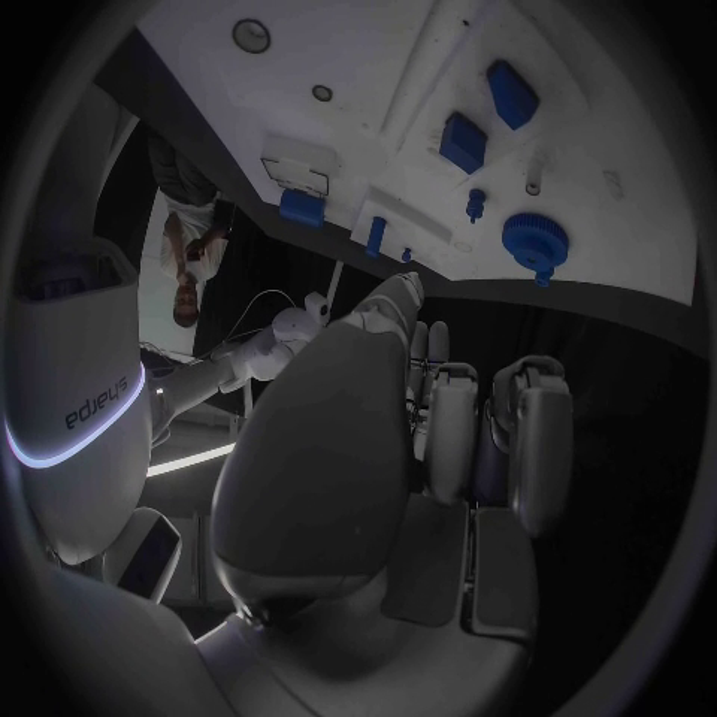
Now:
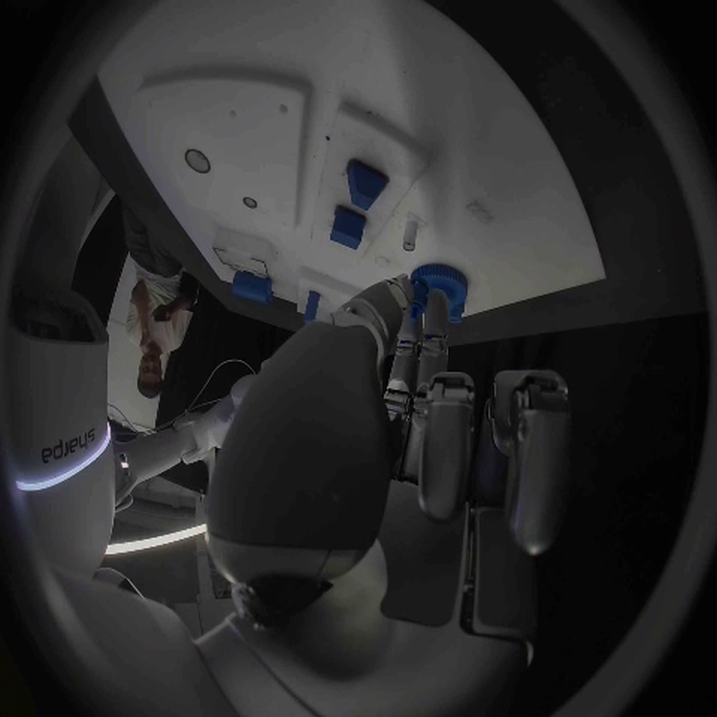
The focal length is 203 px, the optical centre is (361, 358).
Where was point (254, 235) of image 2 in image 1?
[316, 143]
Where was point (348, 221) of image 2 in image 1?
[468, 136]
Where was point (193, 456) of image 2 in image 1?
[231, 386]
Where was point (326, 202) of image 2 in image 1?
[442, 105]
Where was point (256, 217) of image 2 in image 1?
[326, 115]
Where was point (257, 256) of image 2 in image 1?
[319, 168]
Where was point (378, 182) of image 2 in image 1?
[529, 101]
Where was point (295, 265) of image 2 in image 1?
[361, 184]
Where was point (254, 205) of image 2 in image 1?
[328, 97]
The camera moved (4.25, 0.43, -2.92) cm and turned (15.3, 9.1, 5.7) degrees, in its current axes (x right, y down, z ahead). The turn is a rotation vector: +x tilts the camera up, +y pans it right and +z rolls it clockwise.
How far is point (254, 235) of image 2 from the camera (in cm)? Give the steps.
Match in image 1: (316, 143)
Lens distortion: too large to triangulate
Depth by eye ≈ 19.3 cm
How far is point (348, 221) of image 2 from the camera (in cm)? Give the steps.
Match in image 1: (468, 136)
Lens distortion: too large to triangulate
Depth by eye ≈ 13.1 cm
